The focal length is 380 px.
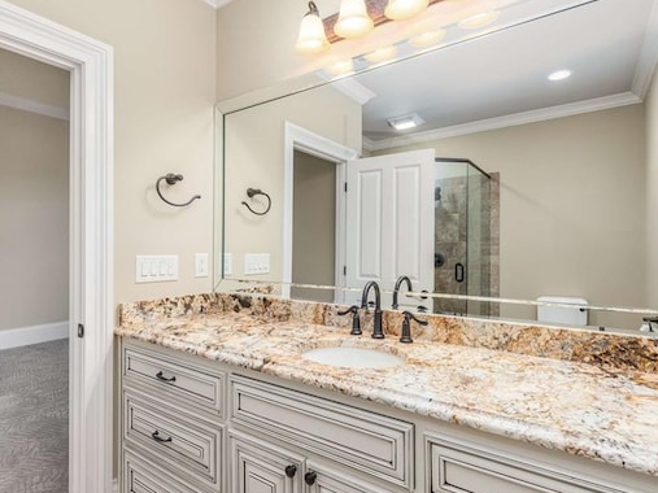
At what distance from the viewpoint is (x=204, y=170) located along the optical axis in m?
2.02

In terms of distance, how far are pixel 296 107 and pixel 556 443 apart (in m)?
1.68

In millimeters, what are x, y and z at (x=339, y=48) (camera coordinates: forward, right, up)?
(1690, 44, 867)

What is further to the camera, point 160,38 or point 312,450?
point 160,38

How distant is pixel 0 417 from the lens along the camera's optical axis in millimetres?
2620

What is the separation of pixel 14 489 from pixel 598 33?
310 centimetres

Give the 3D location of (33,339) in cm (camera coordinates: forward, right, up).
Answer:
(456, -357, -112)

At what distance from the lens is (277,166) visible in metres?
2.02

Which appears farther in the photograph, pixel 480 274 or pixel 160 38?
pixel 160 38

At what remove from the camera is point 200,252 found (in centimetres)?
200

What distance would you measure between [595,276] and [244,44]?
187cm

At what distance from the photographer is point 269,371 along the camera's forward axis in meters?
1.09

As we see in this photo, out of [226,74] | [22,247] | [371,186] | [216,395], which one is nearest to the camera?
[216,395]

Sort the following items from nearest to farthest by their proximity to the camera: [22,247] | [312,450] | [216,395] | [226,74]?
[312,450] → [216,395] → [226,74] → [22,247]

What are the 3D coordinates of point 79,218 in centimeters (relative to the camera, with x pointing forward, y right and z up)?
(156, -102, 11)

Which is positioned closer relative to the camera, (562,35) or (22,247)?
(562,35)

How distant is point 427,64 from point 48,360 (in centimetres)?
455

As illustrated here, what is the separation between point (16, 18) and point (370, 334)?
173 centimetres

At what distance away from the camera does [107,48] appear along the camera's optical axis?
161cm

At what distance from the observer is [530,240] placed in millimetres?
1305

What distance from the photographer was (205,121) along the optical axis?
204 cm

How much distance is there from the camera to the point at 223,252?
82.2 inches

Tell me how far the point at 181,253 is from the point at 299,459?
1220 millimetres
